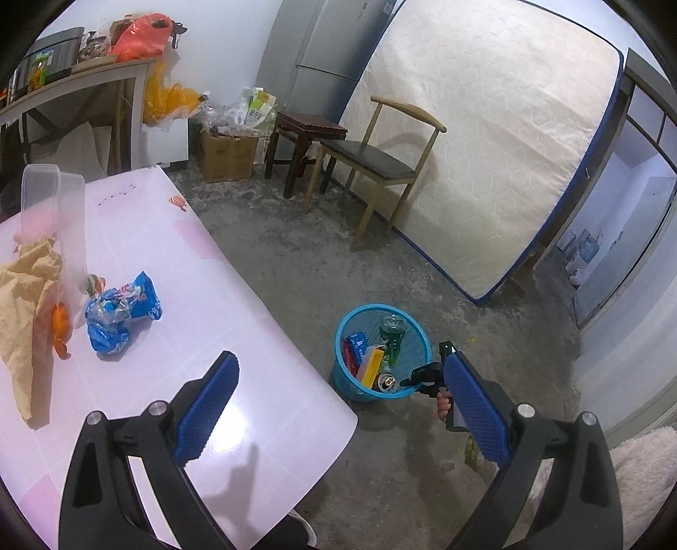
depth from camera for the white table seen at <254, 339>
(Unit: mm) Looks like 237 mm.
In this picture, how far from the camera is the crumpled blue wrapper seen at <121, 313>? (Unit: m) Looks like 0.162 m.
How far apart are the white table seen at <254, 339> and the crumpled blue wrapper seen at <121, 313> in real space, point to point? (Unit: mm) Close to 131 mm.
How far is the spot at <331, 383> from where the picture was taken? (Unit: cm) About 71.6 cm from the camera.
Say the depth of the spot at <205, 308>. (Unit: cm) I'd estimate 23.9 cm.
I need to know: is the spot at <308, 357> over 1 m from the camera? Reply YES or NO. NO
